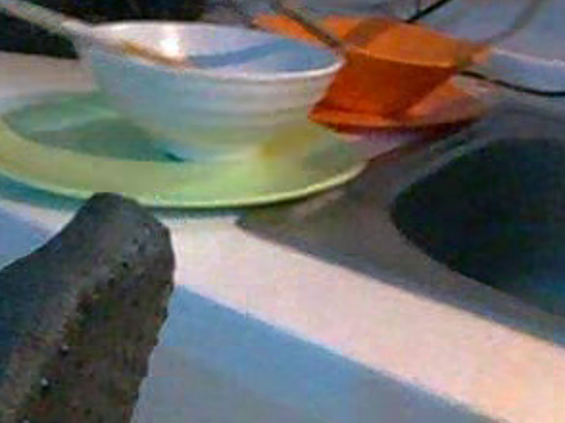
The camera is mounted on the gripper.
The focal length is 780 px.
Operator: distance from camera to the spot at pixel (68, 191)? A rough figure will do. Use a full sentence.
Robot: The z-distance from the camera to the spot at pixel (68, 191) is 0.41 m.
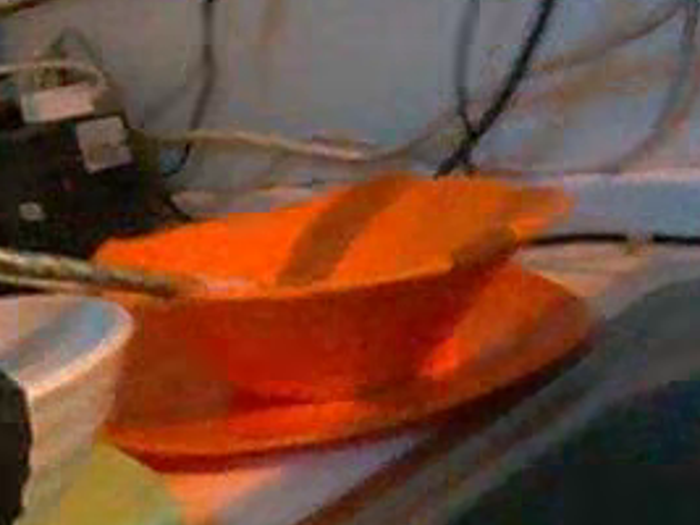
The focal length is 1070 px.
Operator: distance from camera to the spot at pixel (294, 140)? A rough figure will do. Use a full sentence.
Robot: The z-distance from the camera to the spot at pixel (294, 140) is 0.68 m.
